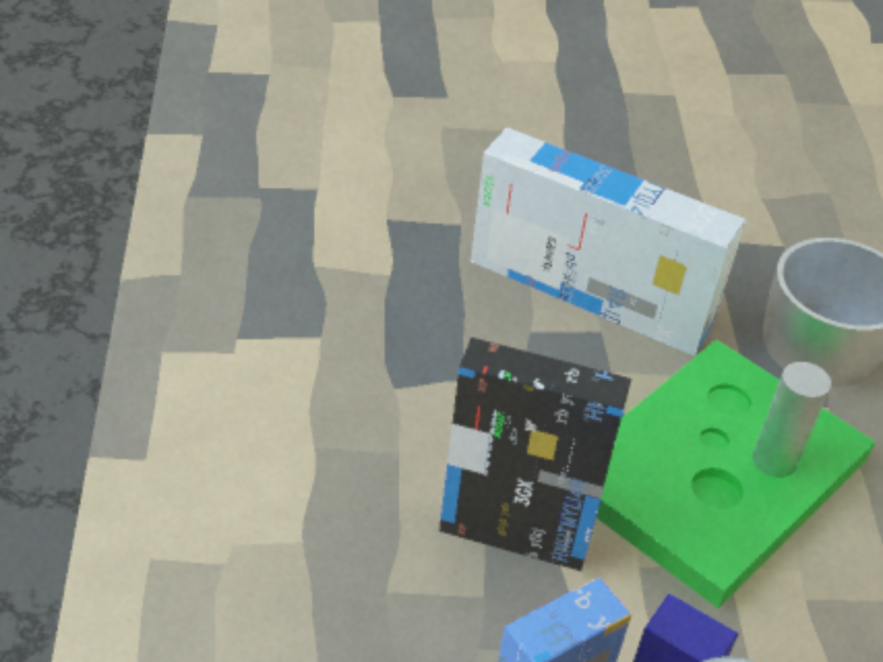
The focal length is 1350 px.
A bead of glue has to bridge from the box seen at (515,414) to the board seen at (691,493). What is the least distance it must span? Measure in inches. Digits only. 0.6
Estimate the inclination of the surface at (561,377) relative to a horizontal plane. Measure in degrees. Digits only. 0
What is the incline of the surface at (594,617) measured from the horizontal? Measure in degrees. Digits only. 1
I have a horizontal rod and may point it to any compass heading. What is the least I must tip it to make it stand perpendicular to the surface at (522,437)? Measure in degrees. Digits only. 0
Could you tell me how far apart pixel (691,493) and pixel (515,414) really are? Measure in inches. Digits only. 5.5
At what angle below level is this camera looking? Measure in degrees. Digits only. 44
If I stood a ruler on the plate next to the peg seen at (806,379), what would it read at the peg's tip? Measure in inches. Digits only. 2.5
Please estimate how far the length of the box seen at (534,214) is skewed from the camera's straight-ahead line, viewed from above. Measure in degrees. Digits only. 65
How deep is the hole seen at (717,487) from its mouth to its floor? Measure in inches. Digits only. 0.3
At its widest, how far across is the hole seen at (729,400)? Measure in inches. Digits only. 1.0
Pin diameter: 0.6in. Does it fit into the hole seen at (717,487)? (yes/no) yes
